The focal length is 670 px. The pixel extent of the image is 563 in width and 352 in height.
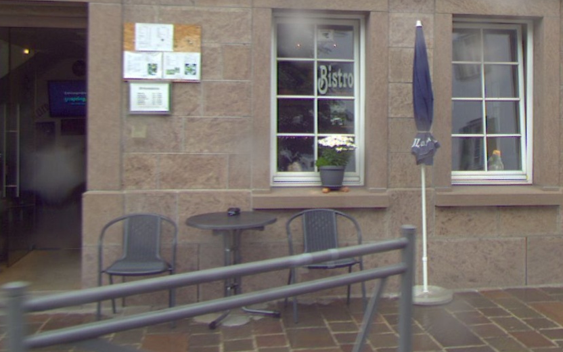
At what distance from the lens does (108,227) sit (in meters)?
5.40

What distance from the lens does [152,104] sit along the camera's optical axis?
5382 millimetres

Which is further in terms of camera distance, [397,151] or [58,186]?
[58,186]

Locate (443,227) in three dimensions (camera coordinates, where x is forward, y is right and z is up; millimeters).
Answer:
(5700, 1395, -420)

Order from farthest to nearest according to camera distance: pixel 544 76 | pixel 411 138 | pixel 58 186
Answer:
1. pixel 58 186
2. pixel 544 76
3. pixel 411 138

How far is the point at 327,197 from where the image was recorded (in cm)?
550

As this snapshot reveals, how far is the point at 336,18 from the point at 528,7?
5.54 ft

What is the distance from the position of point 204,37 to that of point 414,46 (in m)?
1.72

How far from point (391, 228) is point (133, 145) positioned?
87.7 inches

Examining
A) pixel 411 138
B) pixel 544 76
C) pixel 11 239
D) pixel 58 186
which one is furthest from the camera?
pixel 58 186

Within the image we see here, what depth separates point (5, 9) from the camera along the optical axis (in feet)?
17.6

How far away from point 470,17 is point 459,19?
169mm

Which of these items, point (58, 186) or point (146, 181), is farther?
point (58, 186)

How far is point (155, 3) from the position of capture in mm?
5324

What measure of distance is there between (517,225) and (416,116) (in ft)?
4.52

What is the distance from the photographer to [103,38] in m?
5.31

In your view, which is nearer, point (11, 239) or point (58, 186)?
point (11, 239)

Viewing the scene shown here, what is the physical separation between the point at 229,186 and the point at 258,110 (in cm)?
65

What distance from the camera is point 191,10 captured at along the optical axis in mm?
5371

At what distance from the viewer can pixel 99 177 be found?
213 inches

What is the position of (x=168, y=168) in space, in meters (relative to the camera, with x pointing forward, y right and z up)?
(5.46, -0.90, 0.07)

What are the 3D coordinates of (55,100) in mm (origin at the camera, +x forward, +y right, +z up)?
(12856, -4276, 1395)

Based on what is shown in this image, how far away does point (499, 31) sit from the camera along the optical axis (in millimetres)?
6006
